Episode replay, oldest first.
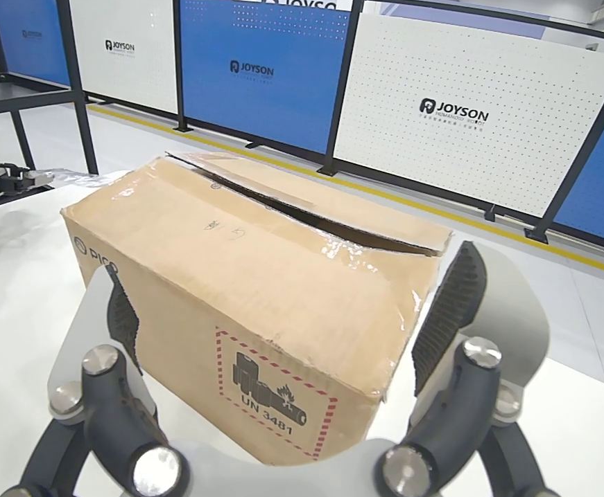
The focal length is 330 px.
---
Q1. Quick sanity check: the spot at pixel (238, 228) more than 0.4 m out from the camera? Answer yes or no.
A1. No.

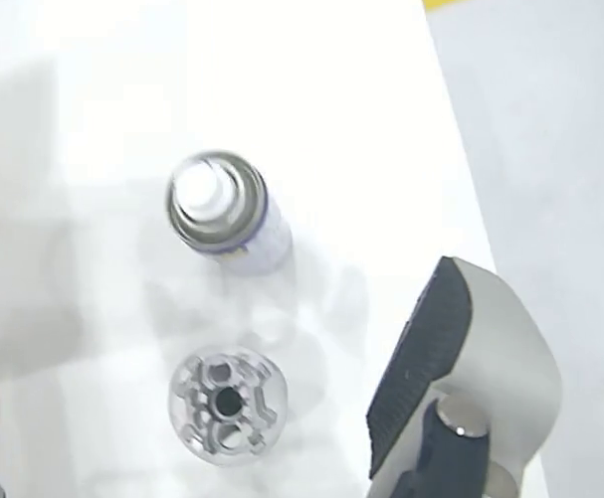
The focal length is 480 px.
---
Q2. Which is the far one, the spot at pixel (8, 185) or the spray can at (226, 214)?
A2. The more distant is the spot at pixel (8, 185).

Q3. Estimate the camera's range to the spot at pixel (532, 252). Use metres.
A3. The depth is 0.87 m.

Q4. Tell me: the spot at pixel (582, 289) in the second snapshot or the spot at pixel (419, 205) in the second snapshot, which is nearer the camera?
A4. The spot at pixel (419, 205) in the second snapshot is the nearer one.

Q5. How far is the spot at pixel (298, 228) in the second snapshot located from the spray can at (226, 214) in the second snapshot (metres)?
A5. Estimated: 0.10 m.

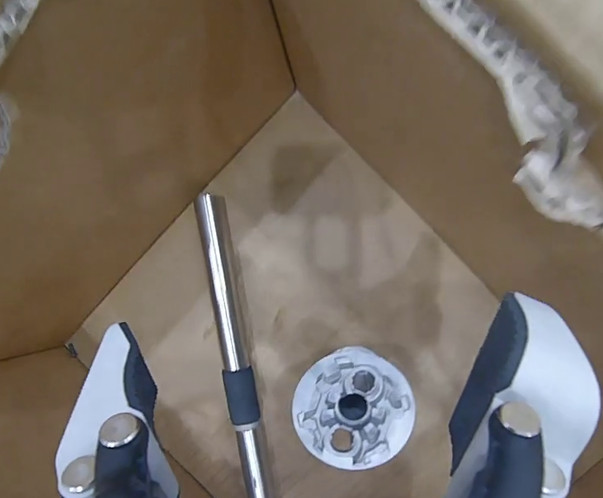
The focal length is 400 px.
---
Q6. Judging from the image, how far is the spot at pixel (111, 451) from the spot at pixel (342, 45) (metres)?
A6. About 0.14 m apart.

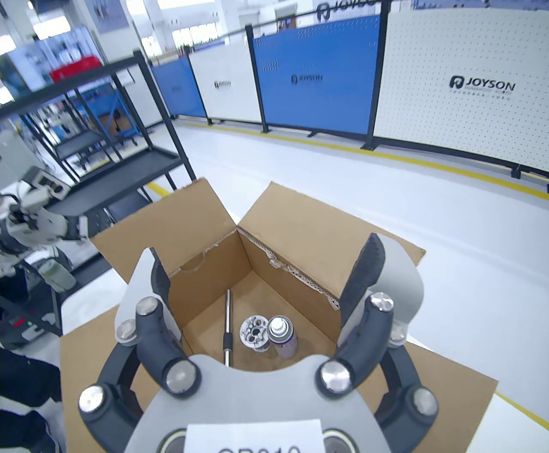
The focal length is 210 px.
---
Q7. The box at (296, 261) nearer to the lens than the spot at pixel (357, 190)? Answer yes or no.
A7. Yes.

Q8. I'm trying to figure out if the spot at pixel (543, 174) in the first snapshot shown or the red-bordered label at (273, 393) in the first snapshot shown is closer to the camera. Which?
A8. Pretty sure it's the red-bordered label at (273, 393) in the first snapshot shown.

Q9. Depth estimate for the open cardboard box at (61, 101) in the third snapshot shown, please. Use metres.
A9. 0.13 m.

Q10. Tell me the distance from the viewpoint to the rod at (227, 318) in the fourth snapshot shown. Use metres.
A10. 0.44 m, roughly.

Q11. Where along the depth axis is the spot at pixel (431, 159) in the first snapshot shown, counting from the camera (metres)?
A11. I'd say 2.26 m.

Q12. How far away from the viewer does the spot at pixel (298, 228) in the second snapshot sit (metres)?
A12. About 0.30 m.

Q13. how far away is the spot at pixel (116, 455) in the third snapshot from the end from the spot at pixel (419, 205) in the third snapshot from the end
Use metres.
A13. Estimated: 0.24 m.

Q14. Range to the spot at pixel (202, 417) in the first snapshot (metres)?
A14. Looks like 0.34 m.

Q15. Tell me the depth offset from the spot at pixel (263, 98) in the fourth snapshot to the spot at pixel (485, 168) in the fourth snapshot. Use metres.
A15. Close to -1.05 m.

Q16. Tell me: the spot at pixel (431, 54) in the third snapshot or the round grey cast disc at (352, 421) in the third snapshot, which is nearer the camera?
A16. The nearer one is the spot at pixel (431, 54) in the third snapshot.

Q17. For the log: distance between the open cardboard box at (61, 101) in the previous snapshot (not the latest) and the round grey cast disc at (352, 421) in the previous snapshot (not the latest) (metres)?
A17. 0.19 m or so.

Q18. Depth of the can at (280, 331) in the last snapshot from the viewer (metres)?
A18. Roughly 0.32 m.

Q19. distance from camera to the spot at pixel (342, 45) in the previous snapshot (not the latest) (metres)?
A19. I'd say 0.14 m.

